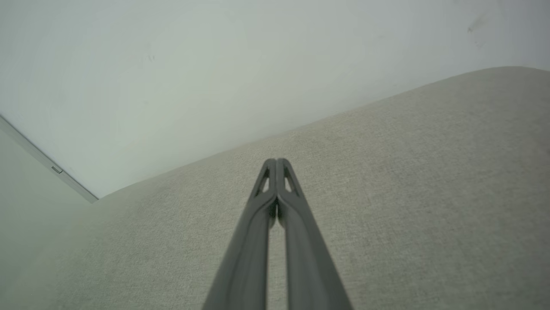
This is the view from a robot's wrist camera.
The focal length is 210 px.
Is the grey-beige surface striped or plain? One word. Plain
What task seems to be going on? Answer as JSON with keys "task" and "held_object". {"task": "unclear", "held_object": null}
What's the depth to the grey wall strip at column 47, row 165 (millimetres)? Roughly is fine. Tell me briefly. 785 millimetres.
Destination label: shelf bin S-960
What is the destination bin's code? The destination bin's code is S-960.
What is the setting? It is a plain space with a grey-beige, fabric-like surface in front of a white background.
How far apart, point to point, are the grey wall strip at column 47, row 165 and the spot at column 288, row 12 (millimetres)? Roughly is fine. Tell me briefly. Around 1038 millimetres, point to point.
